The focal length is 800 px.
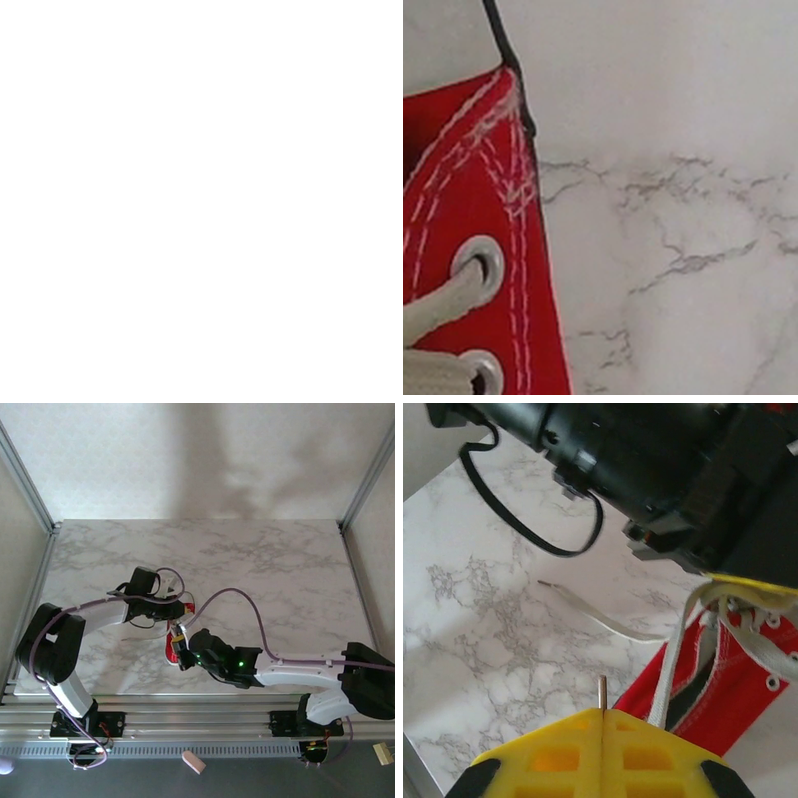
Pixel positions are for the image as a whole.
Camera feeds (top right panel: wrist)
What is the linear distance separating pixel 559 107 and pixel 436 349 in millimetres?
77

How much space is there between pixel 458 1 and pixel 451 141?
1.8 cm

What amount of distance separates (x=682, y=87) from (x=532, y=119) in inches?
1.81

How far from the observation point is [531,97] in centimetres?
16.3

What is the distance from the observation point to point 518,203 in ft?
0.375

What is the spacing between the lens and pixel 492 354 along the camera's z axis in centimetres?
10.9

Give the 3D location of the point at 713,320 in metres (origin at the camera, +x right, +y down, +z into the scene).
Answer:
(0.028, 0.031, 0.199)

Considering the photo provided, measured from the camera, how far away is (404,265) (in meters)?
0.099

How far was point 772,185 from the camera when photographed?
8.50 inches

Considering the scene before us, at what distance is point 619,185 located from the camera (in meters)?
0.178

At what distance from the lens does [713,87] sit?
20.0 centimetres

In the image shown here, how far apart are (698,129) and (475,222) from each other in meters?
0.101

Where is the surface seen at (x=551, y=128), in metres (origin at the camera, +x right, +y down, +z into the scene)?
(-0.010, -0.014, 0.166)

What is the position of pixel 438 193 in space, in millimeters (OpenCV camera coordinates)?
(-20, 0, 101)

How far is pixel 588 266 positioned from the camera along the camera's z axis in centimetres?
17.3

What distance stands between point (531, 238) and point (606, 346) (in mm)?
65

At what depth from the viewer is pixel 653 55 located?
7.33 inches

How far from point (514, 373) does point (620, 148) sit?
0.252 ft
